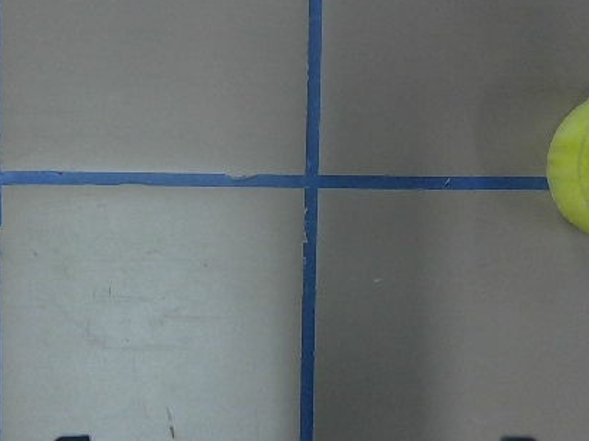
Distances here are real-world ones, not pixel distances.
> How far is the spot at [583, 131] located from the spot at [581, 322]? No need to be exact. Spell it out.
One hundred forty-eight millimetres
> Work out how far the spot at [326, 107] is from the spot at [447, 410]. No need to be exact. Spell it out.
Two hundred forty-seven millimetres
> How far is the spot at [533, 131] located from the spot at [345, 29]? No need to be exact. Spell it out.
One hundred fifty-nine millimetres
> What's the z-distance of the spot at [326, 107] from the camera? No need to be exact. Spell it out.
Four hundred ninety-nine millimetres
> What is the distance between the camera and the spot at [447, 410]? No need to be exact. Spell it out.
Five hundred nineteen millimetres
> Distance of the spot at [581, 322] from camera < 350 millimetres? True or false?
False
